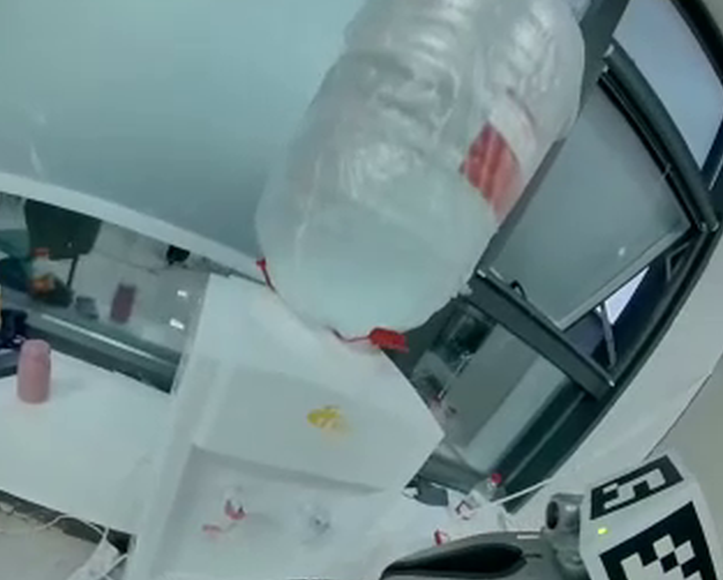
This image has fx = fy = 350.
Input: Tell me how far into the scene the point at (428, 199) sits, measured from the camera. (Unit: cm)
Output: It's 35.2 cm away.
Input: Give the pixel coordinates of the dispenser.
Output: (278, 440)
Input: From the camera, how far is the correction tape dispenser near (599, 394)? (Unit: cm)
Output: I can't see the correction tape dispenser here.
